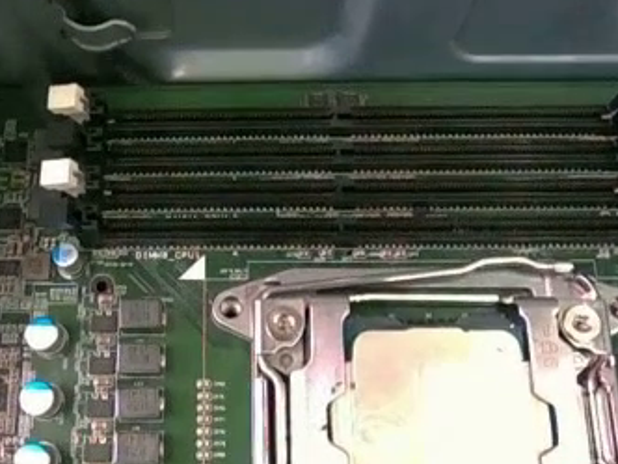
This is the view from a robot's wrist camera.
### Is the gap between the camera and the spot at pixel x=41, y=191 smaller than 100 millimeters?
no

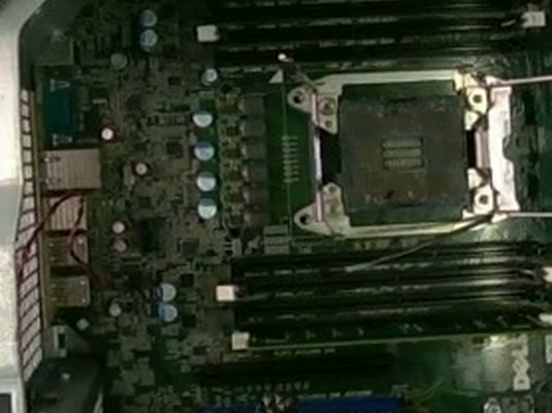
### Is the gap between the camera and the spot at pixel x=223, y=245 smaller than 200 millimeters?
no

